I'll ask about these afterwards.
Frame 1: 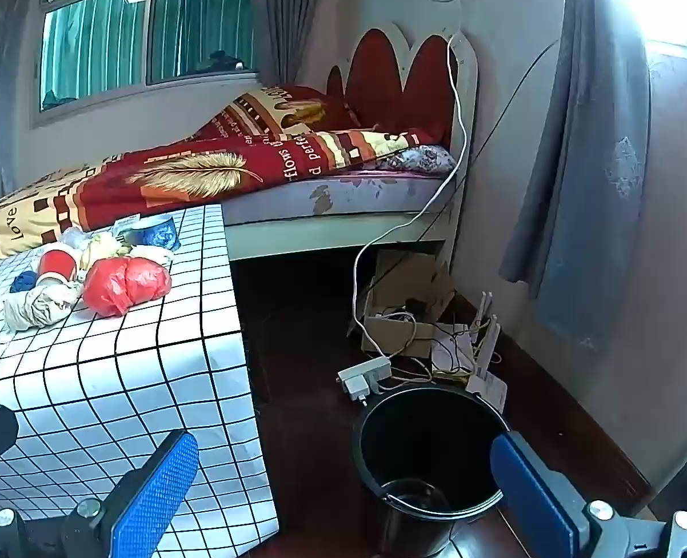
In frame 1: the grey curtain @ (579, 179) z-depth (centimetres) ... 51.0
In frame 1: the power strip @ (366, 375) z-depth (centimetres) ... 82.5
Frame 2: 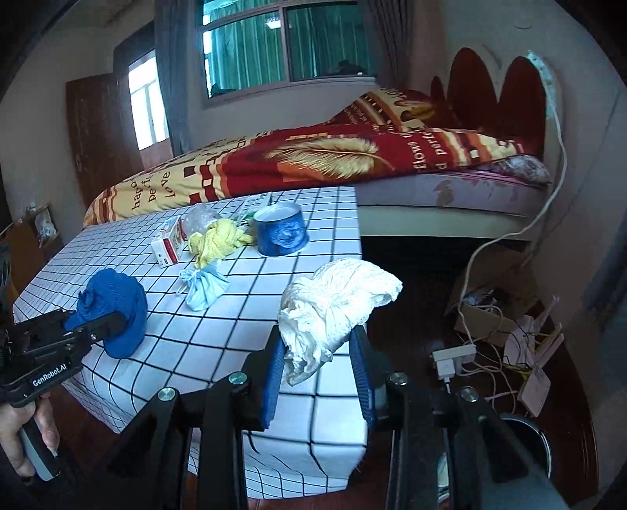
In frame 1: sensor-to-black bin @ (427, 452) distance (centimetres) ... 56.6
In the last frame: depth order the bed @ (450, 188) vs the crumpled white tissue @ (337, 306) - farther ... bed
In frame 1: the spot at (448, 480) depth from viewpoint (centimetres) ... 54.6
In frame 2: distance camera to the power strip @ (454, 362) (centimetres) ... 55.0
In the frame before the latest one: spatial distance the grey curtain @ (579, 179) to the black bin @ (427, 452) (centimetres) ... 57.5
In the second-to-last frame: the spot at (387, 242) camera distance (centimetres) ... 104.6
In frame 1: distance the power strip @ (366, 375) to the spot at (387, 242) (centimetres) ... 41.6
